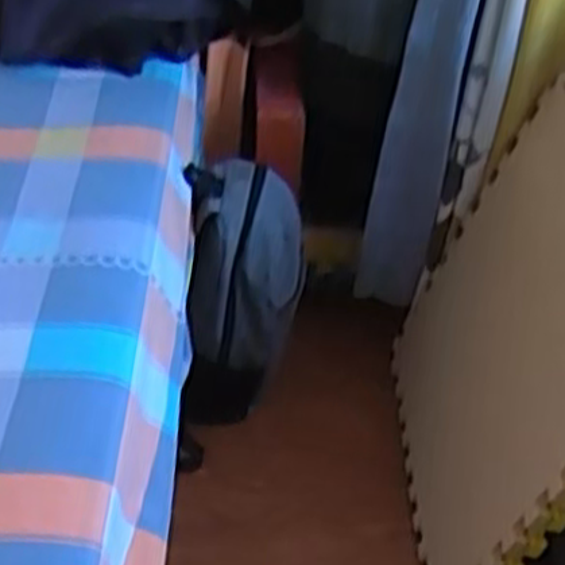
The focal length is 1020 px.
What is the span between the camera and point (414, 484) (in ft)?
5.647

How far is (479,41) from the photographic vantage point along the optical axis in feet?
5.283

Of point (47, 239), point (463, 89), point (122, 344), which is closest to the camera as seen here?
point (122, 344)

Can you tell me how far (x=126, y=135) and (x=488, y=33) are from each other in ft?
1.839

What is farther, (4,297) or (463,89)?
(463,89)

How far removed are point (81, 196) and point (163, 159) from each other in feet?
0.435

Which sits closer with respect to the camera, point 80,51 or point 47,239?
point 47,239

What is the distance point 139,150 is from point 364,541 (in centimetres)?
71.9

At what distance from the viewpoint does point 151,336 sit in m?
1.250

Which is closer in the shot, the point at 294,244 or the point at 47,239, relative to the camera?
the point at 47,239

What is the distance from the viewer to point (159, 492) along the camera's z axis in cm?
114.0

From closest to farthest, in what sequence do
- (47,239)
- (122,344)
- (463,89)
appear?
1. (122,344)
2. (47,239)
3. (463,89)

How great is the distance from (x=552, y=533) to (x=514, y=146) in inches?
24.21

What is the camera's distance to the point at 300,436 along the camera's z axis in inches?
71.78

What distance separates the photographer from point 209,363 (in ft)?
5.788

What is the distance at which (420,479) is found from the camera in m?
1.727

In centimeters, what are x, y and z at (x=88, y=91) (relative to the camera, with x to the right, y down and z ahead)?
(-32.7, -31.6, 174.6)

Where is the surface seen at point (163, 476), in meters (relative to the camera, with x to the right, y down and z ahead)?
(-0.137, 0.223, 1.156)

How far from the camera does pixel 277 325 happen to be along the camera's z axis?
1.708 m

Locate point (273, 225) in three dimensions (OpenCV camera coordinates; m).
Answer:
(-0.017, -0.088, 1.666)

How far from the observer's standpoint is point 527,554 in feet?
4.531

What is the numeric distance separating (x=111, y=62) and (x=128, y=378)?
0.749 meters

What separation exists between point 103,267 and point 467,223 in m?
0.710
